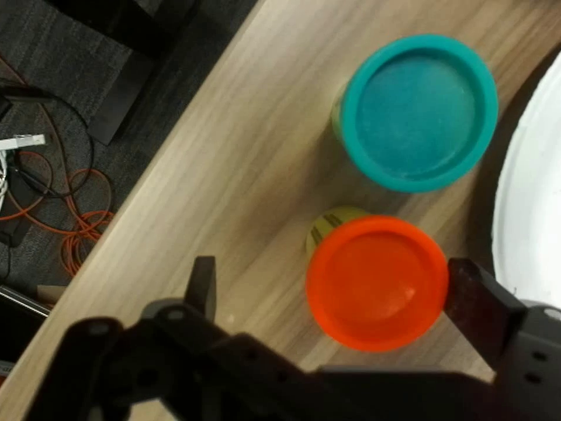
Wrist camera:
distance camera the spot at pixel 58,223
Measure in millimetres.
Its depth is about 1298 mm.

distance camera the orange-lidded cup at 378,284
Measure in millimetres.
Its depth is about 161 mm.

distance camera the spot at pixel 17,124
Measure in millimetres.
Its depth is about 1215 mm.

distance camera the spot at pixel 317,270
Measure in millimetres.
Its depth is about 155 mm.

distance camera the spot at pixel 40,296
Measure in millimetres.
Its depth is about 1334 mm.

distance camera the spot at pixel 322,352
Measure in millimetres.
Its depth is about 224 mm.

